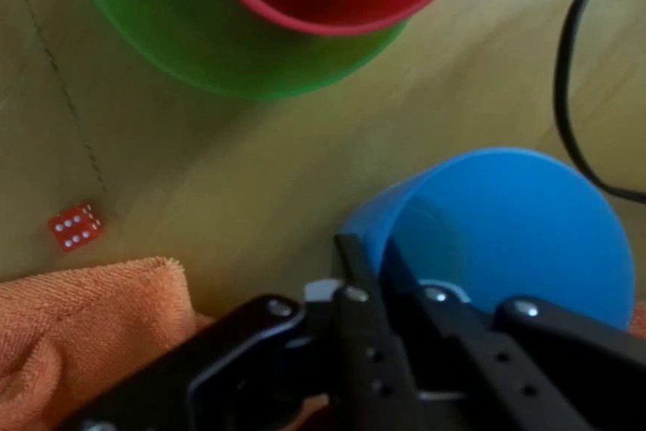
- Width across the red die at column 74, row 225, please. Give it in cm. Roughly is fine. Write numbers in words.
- two centimetres
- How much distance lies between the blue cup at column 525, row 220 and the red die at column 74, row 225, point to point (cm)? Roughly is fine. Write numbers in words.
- seventeen centimetres
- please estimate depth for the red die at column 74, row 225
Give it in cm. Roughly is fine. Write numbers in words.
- twenty-two centimetres
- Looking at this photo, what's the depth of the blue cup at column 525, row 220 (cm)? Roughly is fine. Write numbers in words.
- nineteen centimetres
